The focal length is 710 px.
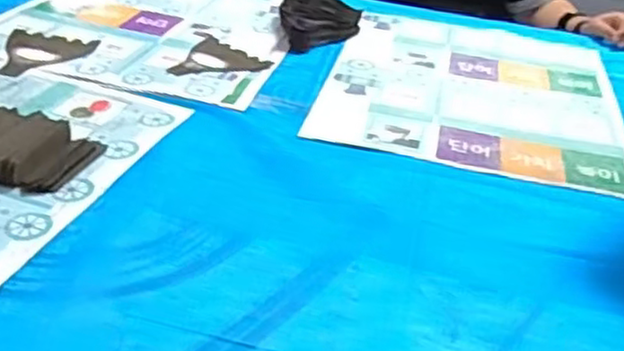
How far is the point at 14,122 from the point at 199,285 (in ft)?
0.969

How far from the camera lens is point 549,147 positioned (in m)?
0.815

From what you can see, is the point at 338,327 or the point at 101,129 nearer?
the point at 338,327

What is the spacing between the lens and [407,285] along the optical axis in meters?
0.594

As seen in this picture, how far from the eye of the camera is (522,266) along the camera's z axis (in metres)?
0.631

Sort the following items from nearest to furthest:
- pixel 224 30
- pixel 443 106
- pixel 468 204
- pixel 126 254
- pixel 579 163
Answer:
pixel 126 254
pixel 468 204
pixel 579 163
pixel 443 106
pixel 224 30

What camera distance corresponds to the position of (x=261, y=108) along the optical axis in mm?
844

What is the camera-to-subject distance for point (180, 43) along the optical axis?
0.973m

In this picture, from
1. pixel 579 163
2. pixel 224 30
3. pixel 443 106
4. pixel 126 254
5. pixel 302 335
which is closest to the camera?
pixel 302 335

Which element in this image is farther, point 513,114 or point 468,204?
point 513,114

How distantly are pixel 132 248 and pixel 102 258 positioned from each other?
28 mm

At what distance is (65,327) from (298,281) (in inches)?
7.31

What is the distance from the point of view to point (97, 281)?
1.855 ft

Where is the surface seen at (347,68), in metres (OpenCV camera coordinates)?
(0.047, -0.146, 0.964)

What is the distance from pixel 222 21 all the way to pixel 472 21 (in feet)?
1.340

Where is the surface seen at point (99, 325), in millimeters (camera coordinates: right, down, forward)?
(-159, 112, 528)

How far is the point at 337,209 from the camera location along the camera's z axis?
68.2 centimetres

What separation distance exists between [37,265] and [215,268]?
0.475ft

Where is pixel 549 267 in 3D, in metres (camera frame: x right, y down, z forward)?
(0.209, 0.081, 0.632)

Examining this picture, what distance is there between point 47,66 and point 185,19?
0.255 m

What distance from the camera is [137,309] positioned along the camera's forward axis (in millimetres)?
548

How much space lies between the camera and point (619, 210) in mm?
725

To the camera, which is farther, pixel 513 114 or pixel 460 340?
pixel 513 114
